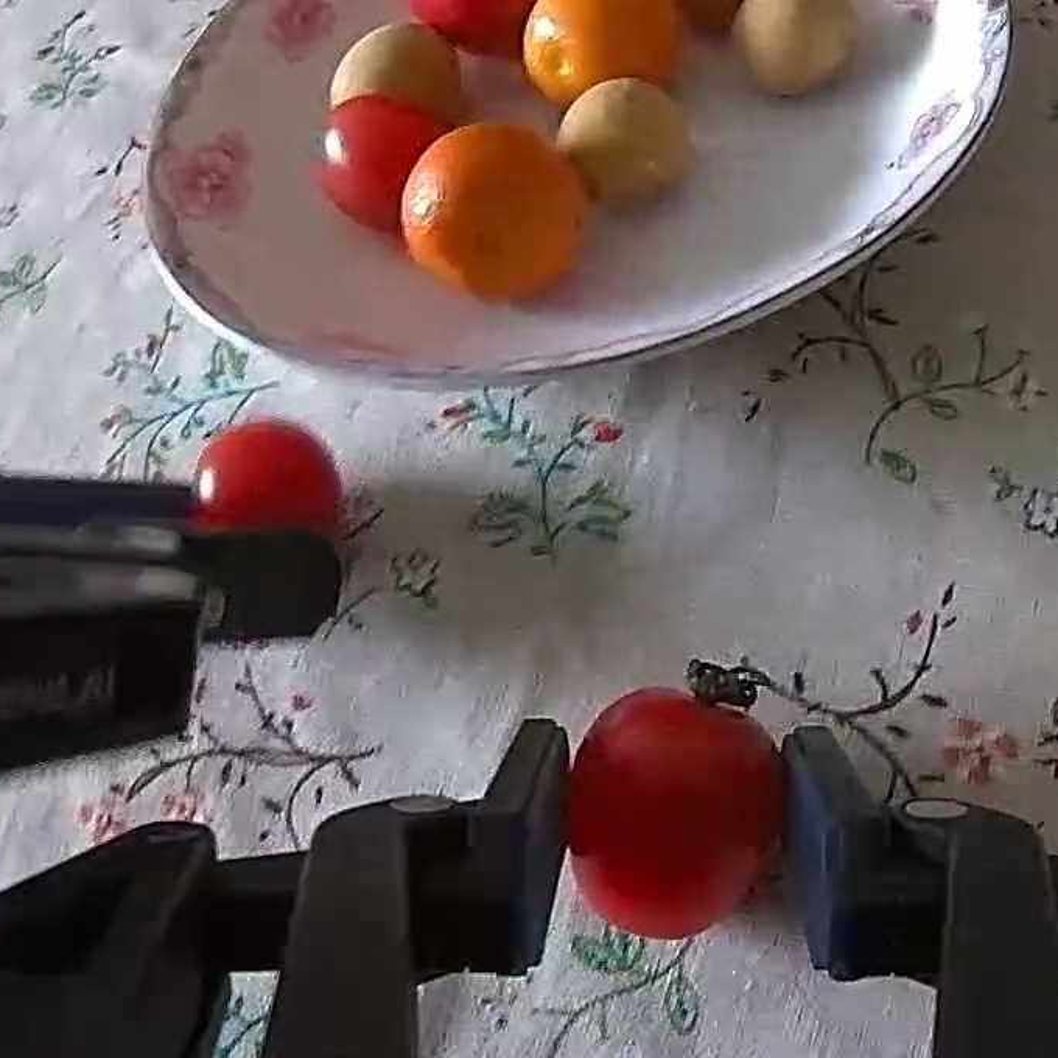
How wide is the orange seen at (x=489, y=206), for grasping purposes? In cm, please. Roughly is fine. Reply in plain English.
The real width of the orange seen at (x=489, y=206) is roughly 3 cm.
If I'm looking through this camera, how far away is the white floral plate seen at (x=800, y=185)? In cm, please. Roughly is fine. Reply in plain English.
The distance from the camera to the white floral plate seen at (x=800, y=185) is 22 cm.
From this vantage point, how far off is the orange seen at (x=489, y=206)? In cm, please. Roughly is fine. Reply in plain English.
The orange seen at (x=489, y=206) appears at a camera distance of 20 cm.
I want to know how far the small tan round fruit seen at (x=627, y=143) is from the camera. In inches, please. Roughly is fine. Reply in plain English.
Measured from the camera, the small tan round fruit seen at (x=627, y=143) is 9 in away.
